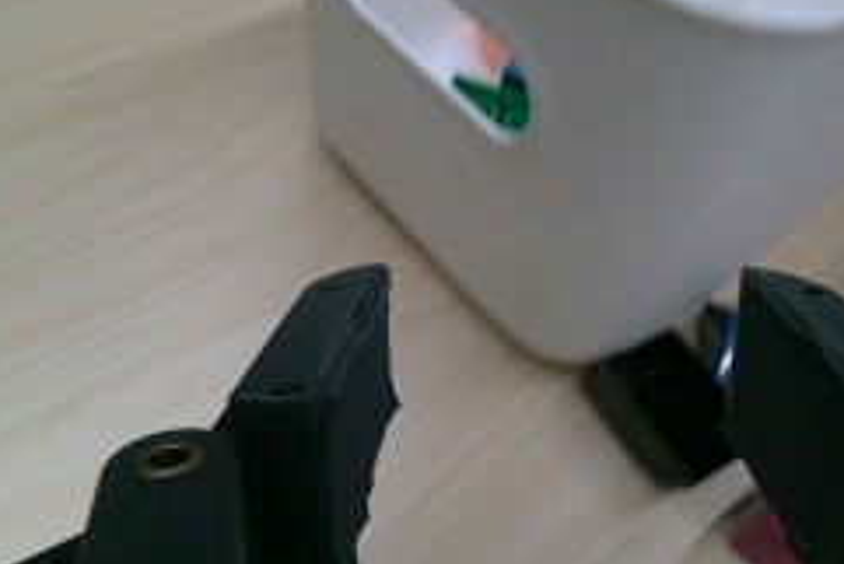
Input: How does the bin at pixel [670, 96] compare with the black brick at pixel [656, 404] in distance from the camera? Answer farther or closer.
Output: closer
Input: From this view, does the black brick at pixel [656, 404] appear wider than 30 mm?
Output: yes
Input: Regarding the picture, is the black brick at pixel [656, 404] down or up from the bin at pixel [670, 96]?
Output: down
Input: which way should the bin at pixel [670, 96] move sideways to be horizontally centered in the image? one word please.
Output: left
